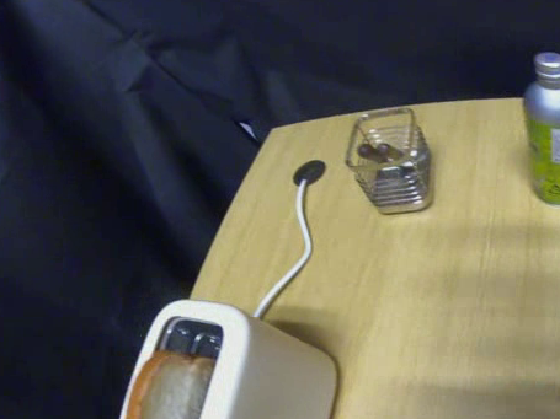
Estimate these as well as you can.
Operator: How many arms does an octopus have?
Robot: An octopus has eight arms.
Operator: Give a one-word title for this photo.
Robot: Breakfast
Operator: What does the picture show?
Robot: A white toaster holding bread sits on a light wooden table with a square glass container and a silver and green bottle, in front of dark fabric.
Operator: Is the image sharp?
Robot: No, it looks somewhat soft and grainy.
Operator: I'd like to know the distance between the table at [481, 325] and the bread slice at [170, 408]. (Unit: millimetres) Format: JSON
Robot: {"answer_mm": 299}
